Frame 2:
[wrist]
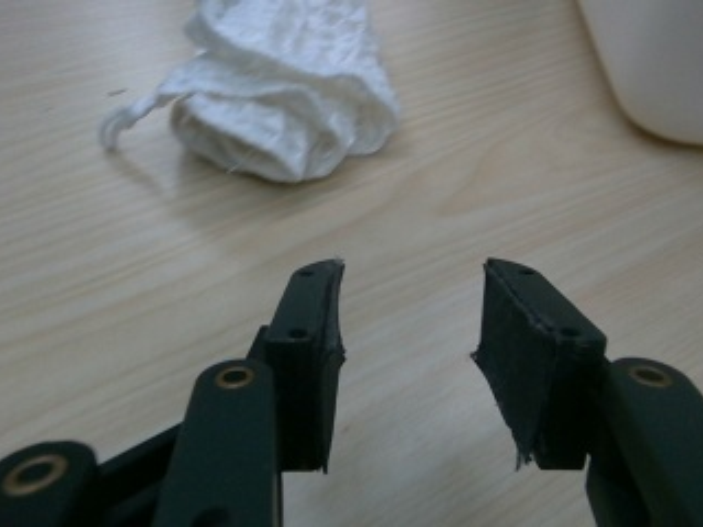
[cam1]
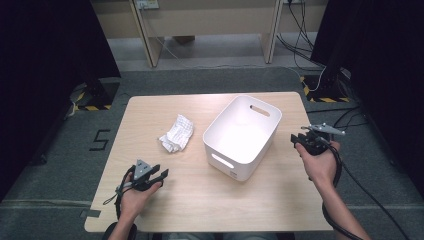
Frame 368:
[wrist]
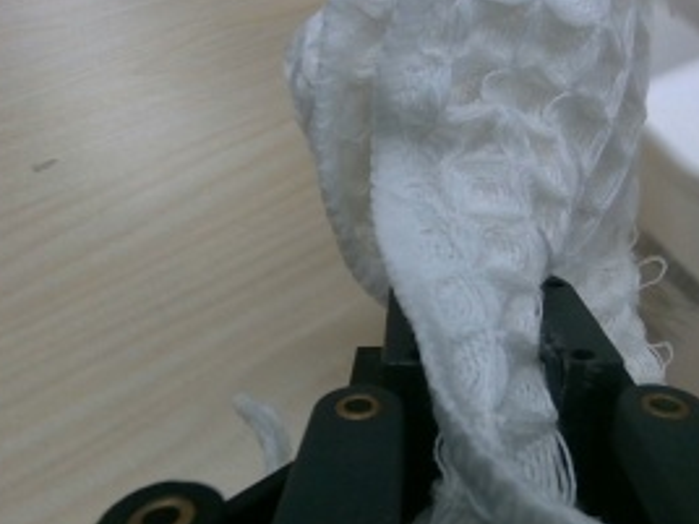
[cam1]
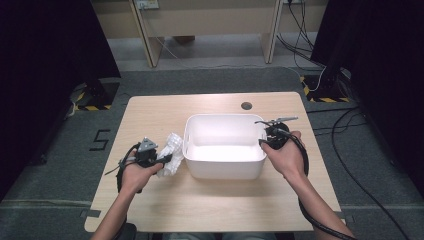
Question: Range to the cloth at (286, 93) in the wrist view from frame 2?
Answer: 177 millimeters

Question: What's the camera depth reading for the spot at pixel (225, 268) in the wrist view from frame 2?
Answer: 170 millimeters

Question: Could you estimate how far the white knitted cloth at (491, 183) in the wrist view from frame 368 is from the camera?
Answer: 91 millimeters

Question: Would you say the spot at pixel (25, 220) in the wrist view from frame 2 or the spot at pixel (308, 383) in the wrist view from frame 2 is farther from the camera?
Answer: the spot at pixel (25, 220) in the wrist view from frame 2

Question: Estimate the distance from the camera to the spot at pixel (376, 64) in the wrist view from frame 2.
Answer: 226 millimeters

